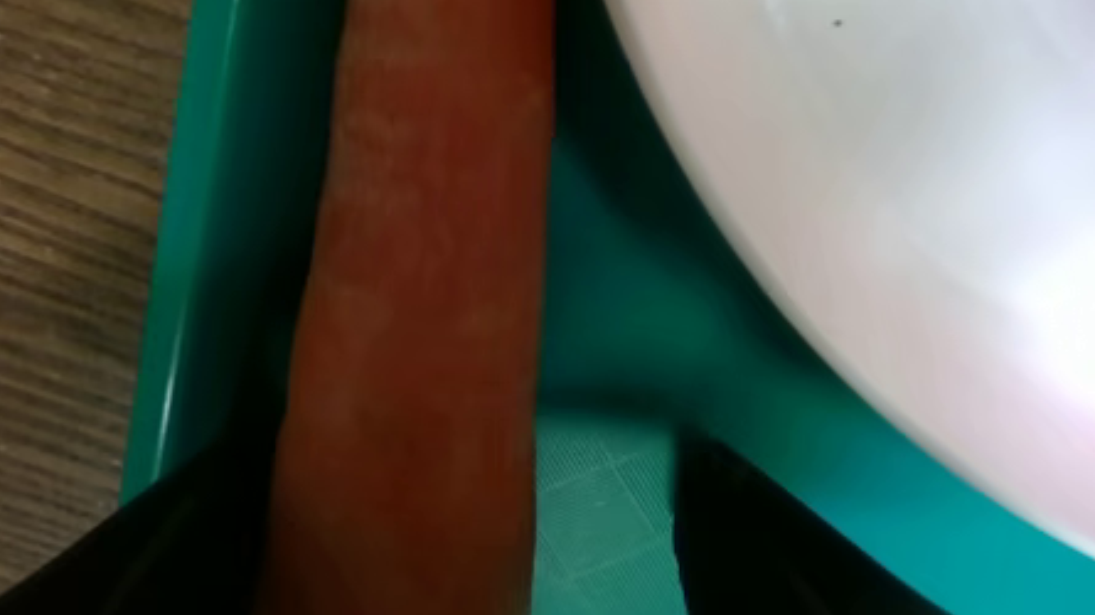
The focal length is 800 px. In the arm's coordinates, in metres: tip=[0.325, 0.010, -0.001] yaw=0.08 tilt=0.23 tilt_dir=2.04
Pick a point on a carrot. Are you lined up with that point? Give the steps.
Carrot: pixel (399, 552)
Spot straight below the gripper: (467, 471)
Offset right in the picture ≈ -0.003 m
Offset up in the picture ≈ 0.007 m, ignoring height (the point only appears below the landing spot because of the viewpoint)
Picture right, in the arm's axes = (cos(yaw), sin(yaw)) = (cos(0.08), sin(0.08)) = (0.997, 0.080)
Picture up, in the arm's axes = (-sin(yaw), cos(yaw)) = (-0.080, 0.997)
Move = offset right × picture right + offset up × picture up = -0.003 × (0.997, 0.080) + 0.007 × (-0.080, 0.997) = (-0.004, 0.007) m
Target = tip + move = (0.325, 0.010) + (-0.004, 0.007) = (0.321, 0.017) m
Length of the move = √((-0.004)² + 0.007²) = 0.008 m
Lined up (within 0.02 m)? 0.008 < 0.02, so yes
